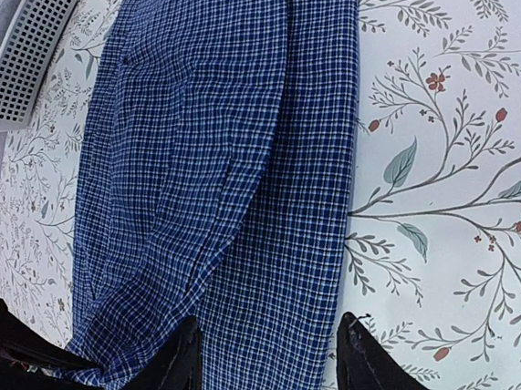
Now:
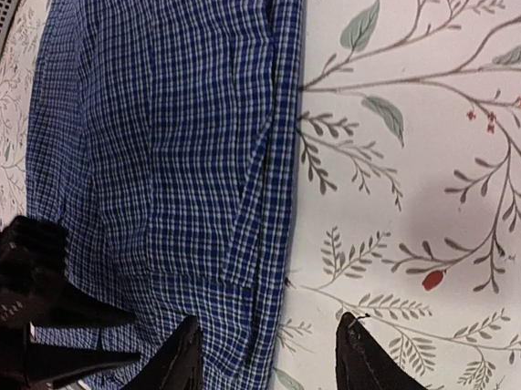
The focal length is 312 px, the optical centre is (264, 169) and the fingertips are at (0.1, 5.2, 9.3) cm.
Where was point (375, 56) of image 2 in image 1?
[410, 191]
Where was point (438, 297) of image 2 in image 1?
[445, 365]
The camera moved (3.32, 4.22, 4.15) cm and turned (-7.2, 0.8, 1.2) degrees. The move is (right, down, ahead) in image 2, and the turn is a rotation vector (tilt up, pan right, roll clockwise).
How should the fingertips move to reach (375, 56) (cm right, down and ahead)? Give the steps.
Same point in image 1: (410, 191)
Lens distortion: too large to triangulate
Estimated depth ≈ 13.2 cm
Right of the camera ≈ 5.2 cm
Down from the camera ≈ -5.2 cm
From the fingertips = (right, down, depth) − fingertips = (5.2, -5.2, 13.2) − (0.1, 5.2, 9.3) = (5.1, -10.4, 3.9) cm
Is that point where the fingertips would close? no
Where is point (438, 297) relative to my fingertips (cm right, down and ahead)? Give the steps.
Same point in image 1: (445, 365)
Lens distortion: too large to triangulate
Estimated depth ≈ 11.8 cm
Right of the camera ≈ 7.9 cm
Down from the camera ≈ 5.8 cm
From the fingertips = (right, down, depth) − fingertips = (7.9, 5.8, 11.8) − (0.1, 5.2, 9.3) = (7.8, 0.6, 2.5) cm
Is that point where the fingertips would close? no
